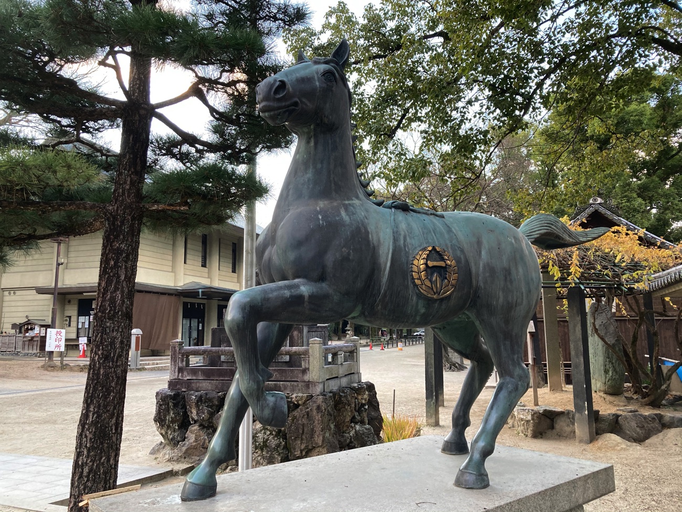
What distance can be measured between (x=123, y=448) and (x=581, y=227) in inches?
462

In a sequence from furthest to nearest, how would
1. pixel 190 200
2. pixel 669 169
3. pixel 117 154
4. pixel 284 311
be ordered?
pixel 669 169, pixel 117 154, pixel 190 200, pixel 284 311

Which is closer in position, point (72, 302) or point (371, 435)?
point (371, 435)

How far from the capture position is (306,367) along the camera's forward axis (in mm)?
7855

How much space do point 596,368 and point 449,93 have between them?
24.6ft

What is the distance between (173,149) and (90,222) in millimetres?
1218

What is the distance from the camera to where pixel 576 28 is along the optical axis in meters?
7.43

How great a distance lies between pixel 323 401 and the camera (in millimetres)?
7598

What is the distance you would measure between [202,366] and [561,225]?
7.42 metres

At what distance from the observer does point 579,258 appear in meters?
9.79

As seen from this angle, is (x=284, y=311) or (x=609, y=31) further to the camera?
(x=609, y=31)

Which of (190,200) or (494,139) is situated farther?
(494,139)

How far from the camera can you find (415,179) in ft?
28.5

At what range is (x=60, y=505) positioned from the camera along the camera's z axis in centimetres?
525

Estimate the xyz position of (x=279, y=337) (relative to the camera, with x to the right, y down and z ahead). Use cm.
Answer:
(-31, 41, 242)

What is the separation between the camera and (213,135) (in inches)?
209

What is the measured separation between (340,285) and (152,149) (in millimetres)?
4120

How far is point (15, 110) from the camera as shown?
4602 mm

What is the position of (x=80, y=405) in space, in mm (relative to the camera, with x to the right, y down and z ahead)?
(-6119, 3513, 11336)

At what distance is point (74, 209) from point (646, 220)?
17369 millimetres

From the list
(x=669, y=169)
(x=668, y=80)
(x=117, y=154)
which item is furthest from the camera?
(x=669, y=169)

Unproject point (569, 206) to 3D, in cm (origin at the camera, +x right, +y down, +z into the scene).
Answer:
(463, -101, 979)

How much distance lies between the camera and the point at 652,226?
17.4 metres
